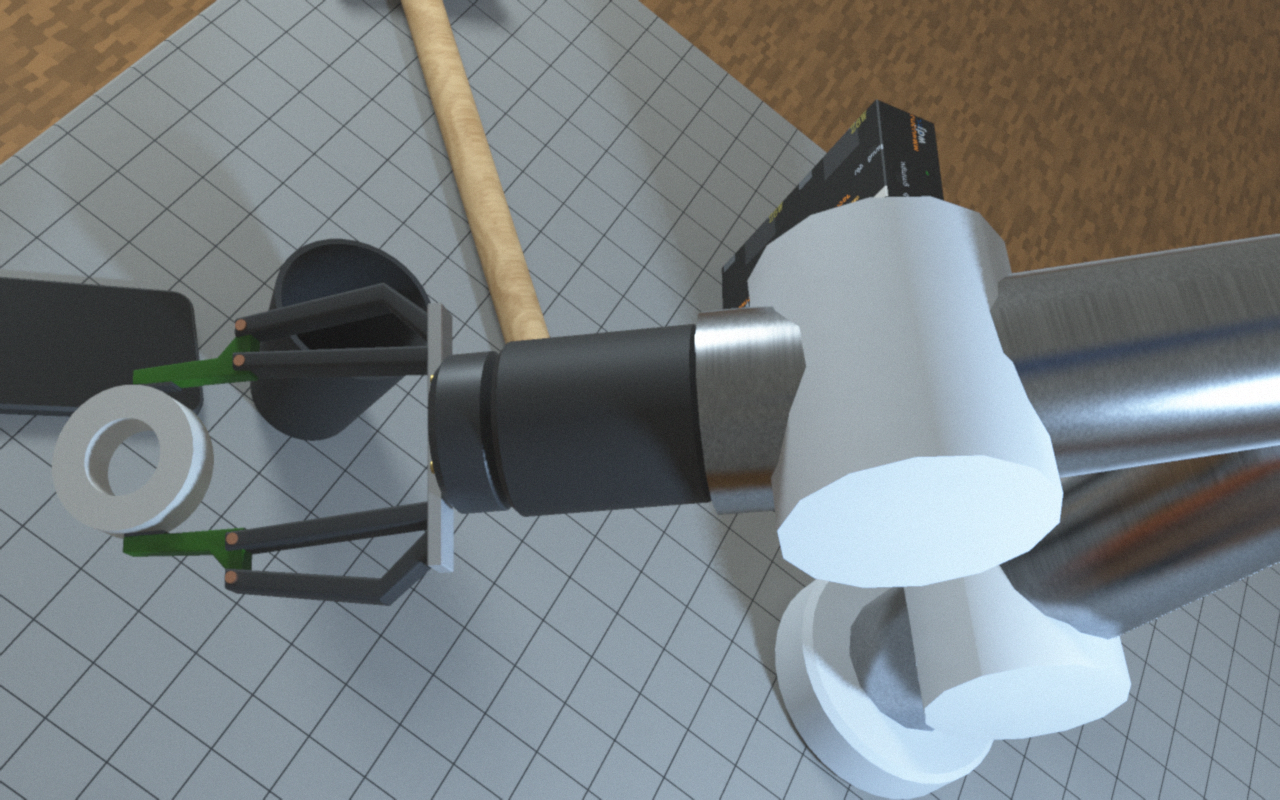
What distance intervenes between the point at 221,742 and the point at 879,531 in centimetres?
31.9

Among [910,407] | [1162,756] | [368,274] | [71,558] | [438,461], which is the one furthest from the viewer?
[1162,756]

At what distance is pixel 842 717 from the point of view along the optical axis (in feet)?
2.66

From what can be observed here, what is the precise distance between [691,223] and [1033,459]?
51.0cm

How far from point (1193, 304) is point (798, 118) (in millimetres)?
1856

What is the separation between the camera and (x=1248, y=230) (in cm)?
283.4

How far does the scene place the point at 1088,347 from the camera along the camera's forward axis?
0.54m

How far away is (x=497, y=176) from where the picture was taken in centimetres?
90.4

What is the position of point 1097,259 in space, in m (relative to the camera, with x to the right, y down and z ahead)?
(0.755, -0.232, 2.551)

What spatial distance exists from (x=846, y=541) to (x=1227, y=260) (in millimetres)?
170

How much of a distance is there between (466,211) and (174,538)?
34.6 centimetres

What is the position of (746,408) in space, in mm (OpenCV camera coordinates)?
(38, 3, 545)

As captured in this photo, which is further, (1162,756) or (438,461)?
(1162,756)

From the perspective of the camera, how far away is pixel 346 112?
904mm

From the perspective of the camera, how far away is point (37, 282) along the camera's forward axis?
743 mm

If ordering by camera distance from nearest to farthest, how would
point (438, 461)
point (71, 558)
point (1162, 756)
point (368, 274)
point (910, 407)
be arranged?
point (910, 407) → point (438, 461) → point (71, 558) → point (368, 274) → point (1162, 756)

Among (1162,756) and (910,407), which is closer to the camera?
(910,407)

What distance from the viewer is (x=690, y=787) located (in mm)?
785

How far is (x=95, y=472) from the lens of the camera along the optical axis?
62.0 cm

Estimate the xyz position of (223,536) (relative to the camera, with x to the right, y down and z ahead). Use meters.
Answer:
(-0.161, 0.053, 0.599)

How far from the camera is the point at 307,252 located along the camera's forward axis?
2.420 feet

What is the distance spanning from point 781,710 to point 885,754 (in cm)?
6.1

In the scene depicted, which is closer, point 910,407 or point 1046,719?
point 910,407
